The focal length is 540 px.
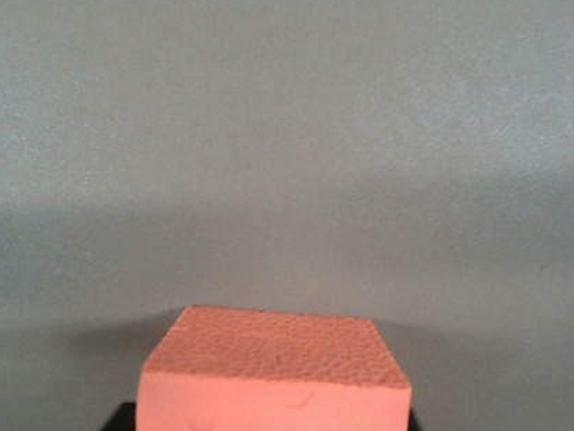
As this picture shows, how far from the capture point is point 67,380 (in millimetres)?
173

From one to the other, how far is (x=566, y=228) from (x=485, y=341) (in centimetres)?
4.4

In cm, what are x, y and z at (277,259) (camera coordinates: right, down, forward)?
(-0.3, 1.4, 17.1)

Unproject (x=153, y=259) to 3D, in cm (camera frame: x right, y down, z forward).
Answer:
(-4.2, 1.4, 17.1)

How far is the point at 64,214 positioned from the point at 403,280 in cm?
10.9

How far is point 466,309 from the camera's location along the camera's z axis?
17.1 centimetres

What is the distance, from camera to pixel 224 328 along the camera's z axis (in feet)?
0.494

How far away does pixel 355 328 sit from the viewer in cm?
16.0

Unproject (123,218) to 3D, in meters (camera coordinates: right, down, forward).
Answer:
(-0.051, 0.001, 0.170)

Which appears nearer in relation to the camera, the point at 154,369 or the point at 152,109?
the point at 154,369

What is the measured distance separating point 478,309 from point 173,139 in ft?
0.364

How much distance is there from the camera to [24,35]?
167 mm

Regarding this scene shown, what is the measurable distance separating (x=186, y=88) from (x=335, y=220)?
61mm

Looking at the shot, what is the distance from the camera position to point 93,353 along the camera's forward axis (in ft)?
0.567

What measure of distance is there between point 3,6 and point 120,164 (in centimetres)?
5.8

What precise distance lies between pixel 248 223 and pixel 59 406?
0.087m

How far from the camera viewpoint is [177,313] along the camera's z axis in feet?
0.564

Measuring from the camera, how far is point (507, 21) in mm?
166

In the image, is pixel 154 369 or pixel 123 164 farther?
pixel 123 164

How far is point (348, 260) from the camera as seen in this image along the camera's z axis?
0.170m
